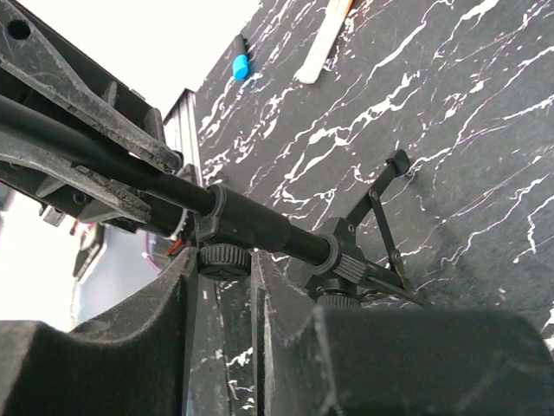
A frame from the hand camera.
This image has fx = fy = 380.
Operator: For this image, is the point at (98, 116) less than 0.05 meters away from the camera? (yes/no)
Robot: no
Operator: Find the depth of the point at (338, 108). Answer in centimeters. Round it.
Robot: 37
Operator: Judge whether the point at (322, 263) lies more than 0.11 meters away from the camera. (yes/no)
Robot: yes
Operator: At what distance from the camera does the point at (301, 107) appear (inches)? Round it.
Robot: 16
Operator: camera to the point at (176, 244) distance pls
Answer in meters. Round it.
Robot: 0.52
